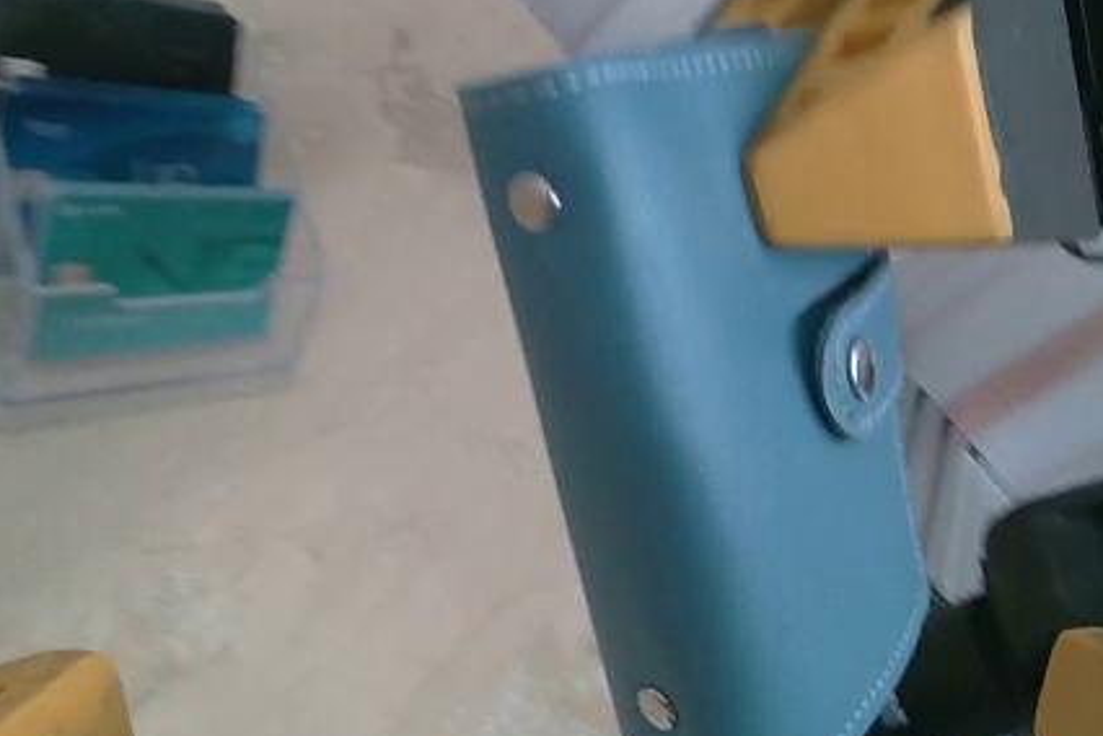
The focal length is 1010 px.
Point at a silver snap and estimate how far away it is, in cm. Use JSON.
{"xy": [532, 200], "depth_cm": 12.5}
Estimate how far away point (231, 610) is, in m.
0.307
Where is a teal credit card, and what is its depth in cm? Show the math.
Location: (151, 268)
Opposite edges: (40, 270), (278, 270)
Size in the image = 278 - 40 = 238 px
Physical size ~ 8.0 cm
Distance = focal length * physical size / size in the image = 1010 * 8.0 / 238 = 33.9 cm
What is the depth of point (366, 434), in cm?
38.2
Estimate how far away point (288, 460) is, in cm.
35.3
